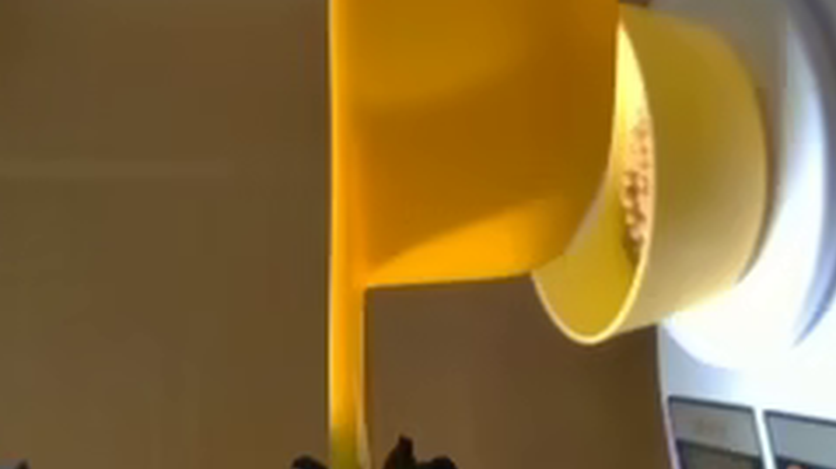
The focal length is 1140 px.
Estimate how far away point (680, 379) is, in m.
0.446
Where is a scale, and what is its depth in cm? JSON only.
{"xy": [802, 369], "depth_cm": 36.1}
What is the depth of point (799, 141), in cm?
33.9
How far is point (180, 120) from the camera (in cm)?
117.2
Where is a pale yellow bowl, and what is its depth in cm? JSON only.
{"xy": [694, 57], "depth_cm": 35.3}
